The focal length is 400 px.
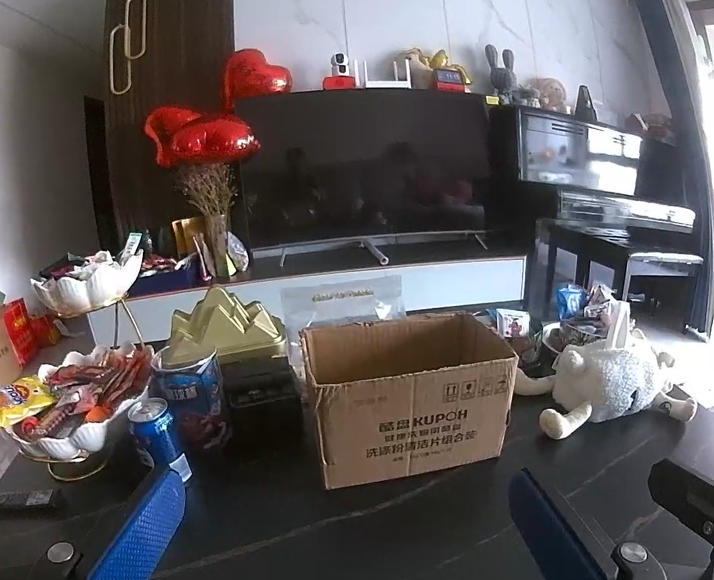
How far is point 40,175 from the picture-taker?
2.233 meters

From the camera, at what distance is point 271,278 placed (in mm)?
1530

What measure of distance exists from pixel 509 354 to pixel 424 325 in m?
0.137

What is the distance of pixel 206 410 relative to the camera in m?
0.479

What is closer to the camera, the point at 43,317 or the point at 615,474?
the point at 615,474

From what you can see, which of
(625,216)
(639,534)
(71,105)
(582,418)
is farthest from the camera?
(71,105)

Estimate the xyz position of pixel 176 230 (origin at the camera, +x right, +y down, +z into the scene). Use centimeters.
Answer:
(-80.7, -29.2, 164.1)

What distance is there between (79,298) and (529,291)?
174.1 centimetres

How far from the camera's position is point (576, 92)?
187.6cm

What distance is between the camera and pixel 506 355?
1.435ft

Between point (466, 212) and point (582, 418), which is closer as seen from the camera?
point (582, 418)

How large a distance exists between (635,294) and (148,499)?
2.753 metres

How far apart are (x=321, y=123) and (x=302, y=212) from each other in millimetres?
420

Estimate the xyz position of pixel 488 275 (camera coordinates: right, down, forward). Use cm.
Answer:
(57.3, -7.6, 166.4)

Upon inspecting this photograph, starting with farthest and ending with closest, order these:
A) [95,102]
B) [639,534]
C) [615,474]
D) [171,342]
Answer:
[95,102] → [171,342] → [615,474] → [639,534]

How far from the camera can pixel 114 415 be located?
40.3 centimetres

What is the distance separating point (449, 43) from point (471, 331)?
1834 mm

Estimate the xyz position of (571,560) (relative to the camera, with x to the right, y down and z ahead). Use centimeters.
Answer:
(5.1, 5.9, 6.4)

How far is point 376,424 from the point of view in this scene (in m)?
0.398

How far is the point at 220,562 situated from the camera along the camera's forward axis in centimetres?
31.6

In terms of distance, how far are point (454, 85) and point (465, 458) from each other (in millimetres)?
1755

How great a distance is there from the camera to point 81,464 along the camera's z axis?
17.68 inches

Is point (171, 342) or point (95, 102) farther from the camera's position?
point (95, 102)
